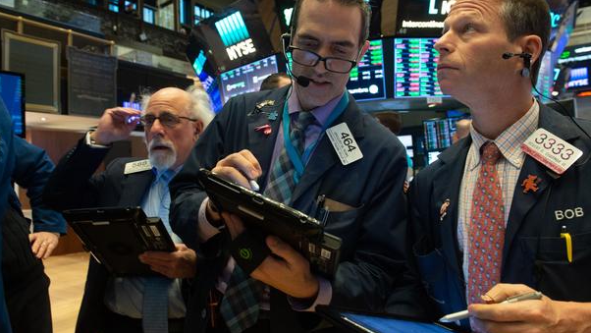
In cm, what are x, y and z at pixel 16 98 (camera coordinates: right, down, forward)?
(-205, -50, 333)

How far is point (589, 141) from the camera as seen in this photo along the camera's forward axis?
1146 millimetres

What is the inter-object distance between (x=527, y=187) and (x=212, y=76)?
4212 millimetres

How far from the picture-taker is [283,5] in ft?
13.4

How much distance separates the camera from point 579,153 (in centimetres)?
112

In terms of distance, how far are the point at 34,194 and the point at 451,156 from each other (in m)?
2.11

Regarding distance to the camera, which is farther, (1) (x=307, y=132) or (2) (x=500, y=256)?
(1) (x=307, y=132)

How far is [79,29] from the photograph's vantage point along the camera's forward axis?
8705 millimetres

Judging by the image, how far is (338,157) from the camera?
1.31 meters

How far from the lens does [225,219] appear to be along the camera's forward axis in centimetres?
109

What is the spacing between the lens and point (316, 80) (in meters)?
1.36

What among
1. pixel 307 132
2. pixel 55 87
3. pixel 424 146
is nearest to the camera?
pixel 307 132

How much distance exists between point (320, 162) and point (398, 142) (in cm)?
25

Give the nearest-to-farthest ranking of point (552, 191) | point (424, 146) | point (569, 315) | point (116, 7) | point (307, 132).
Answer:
1. point (569, 315)
2. point (552, 191)
3. point (307, 132)
4. point (424, 146)
5. point (116, 7)

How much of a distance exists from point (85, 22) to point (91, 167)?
12.6m

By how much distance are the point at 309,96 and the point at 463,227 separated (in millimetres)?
586

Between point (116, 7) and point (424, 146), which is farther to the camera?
point (116, 7)

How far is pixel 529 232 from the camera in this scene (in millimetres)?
1127

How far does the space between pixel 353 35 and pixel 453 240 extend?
666mm

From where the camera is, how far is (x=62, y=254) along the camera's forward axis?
7.07m

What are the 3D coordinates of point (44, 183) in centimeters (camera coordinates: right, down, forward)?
(-132, 9, 238)

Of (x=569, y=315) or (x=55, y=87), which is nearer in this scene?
(x=569, y=315)

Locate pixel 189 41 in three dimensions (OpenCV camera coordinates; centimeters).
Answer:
(-122, -145, 523)
